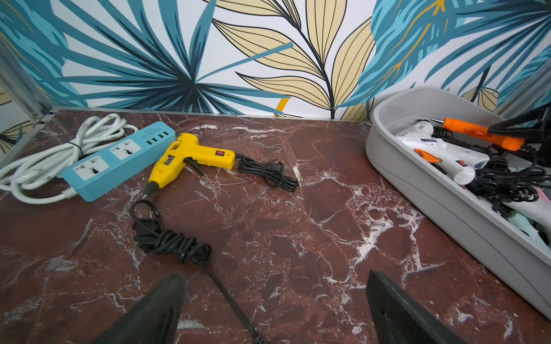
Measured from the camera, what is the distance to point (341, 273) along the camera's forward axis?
272mm

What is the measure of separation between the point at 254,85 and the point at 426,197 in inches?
15.56

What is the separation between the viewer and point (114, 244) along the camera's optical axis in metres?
0.25

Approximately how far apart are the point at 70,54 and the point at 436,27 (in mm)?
731

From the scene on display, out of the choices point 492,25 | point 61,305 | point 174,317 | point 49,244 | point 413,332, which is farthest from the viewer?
point 492,25

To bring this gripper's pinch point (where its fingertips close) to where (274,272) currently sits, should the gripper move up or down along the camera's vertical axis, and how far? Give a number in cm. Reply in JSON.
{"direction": "down", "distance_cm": 7.8}

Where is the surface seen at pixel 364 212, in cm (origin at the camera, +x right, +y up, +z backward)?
(15.7, -6.9, -34.0)

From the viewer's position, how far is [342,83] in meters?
0.47

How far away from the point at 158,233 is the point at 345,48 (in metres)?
0.47

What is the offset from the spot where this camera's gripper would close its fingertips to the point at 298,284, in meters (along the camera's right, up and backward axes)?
(0.031, -0.091, -0.161)

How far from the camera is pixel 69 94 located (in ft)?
1.34

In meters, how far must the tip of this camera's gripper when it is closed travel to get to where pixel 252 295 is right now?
0.18

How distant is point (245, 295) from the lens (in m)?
0.24

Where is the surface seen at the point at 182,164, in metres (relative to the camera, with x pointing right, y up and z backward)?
(-0.159, 0.010, -0.332)

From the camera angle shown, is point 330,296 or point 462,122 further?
point 462,122

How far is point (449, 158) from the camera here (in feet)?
1.07

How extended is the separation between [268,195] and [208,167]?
0.12 m

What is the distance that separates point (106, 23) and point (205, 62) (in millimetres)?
165

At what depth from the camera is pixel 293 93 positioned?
47.2 cm

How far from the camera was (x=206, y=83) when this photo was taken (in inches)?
16.79

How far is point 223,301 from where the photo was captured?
0.23 meters

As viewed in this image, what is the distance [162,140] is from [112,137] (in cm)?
9.1

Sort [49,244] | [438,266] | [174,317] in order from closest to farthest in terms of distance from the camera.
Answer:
[174,317] → [49,244] → [438,266]

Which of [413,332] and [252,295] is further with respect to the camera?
[252,295]

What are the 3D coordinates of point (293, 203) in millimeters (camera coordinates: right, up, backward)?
(32, -52, -331)

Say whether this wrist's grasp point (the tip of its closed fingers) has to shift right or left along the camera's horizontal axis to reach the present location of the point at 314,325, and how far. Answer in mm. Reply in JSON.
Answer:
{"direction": "right", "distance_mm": 48}
